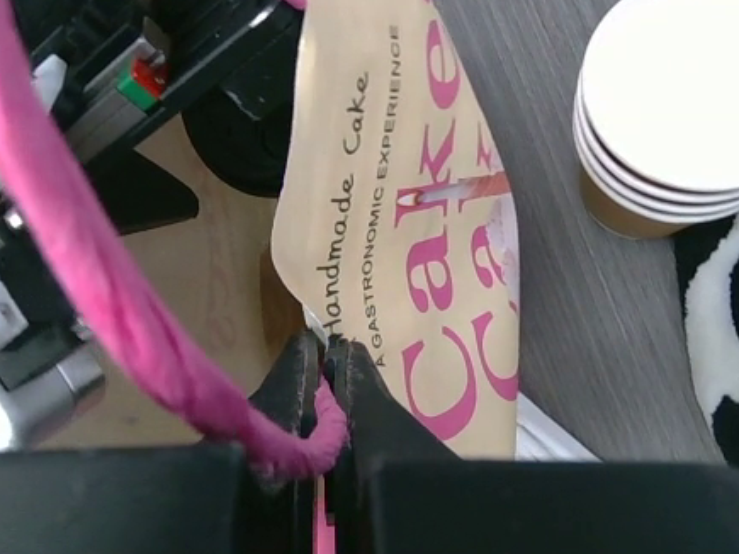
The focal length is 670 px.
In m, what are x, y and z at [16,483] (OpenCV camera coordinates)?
(-0.018, 0.011, 0.033)

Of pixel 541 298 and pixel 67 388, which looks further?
pixel 541 298

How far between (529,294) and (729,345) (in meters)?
0.101

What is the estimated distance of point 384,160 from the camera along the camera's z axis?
0.160 meters

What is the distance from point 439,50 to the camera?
0.172m

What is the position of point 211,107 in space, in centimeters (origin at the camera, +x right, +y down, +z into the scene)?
(-6.2, -6.6, 25.9)

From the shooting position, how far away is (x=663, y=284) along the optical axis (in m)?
0.361

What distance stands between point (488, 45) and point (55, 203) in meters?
0.387

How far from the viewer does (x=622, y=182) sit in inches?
10.51

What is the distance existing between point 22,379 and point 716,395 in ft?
1.071

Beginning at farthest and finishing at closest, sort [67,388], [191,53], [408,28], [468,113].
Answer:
[468,113]
[408,28]
[191,53]
[67,388]

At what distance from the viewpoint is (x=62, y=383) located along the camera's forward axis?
11.1cm

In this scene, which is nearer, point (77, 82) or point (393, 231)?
point (77, 82)

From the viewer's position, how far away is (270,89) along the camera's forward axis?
5.38 inches

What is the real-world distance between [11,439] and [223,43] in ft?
0.265

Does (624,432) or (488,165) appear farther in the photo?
(624,432)

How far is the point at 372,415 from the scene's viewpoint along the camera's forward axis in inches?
3.86

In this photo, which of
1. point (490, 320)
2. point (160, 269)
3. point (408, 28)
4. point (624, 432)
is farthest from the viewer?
point (624, 432)

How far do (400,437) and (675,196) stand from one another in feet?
0.667

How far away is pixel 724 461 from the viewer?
33.8 cm

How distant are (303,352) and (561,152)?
0.294 metres

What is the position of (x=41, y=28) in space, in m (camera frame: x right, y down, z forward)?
(-0.069, -0.052, 0.136)

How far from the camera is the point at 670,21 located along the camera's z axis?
253 millimetres
